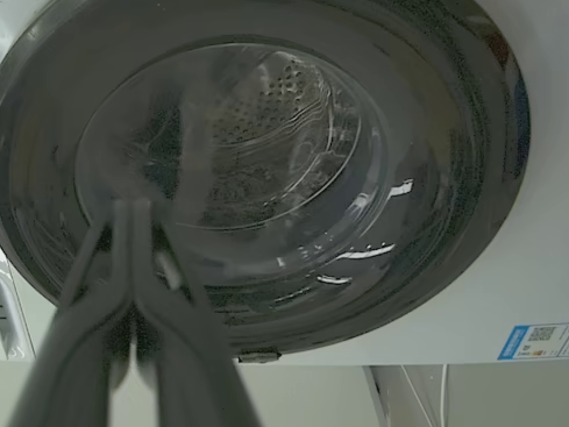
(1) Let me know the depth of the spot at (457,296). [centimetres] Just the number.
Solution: 71.8
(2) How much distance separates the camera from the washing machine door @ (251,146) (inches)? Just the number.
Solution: 23.4
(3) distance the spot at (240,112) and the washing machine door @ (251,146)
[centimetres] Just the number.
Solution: 4.4
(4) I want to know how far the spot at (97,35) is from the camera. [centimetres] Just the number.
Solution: 40.7
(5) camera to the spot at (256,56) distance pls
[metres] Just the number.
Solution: 0.521
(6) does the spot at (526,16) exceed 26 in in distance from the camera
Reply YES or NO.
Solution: NO
